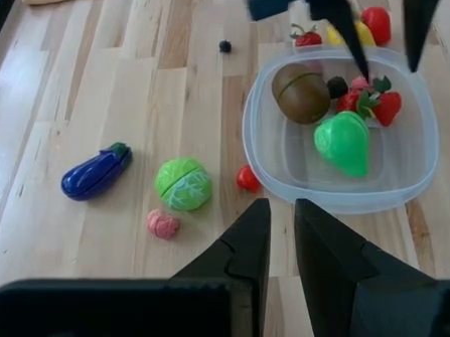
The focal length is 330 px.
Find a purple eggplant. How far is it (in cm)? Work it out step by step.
Pixel: (95, 171)
Opposite edges: (89, 159), (108, 188)
Apparent size = √((108 − 89)² + (188 − 159)²) = 35 px
Real size ≈ 3.3 cm
Distance from the camera = focal length × real size ÷ apparent size = 330 × 3.3 ÷ 35 = 31.1 cm
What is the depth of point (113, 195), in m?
0.33
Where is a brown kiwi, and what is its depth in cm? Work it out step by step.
Pixel: (299, 93)
Opposite edges: (278, 104), (324, 81)
Apparent size = √((324 − 278)² + (104 − 81)²) = 51 px
Real size ≈ 5.2 cm
Distance from the camera = focal length × real size ÷ apparent size = 330 × 5.2 ÷ 51 = 33.6 cm
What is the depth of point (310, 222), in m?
0.09
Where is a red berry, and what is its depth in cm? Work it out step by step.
Pixel: (248, 179)
Opposite edges: (239, 169), (254, 192)
Apparent size = √((254 − 239)² + (192 − 169)²) = 27 px
Real size ≈ 2.6 cm
Distance from the camera = focal length × real size ÷ apparent size = 330 × 2.6 ÷ 27 = 31.8 cm
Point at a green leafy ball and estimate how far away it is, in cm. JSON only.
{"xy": [183, 184], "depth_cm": 29.2}
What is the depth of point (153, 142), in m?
0.35
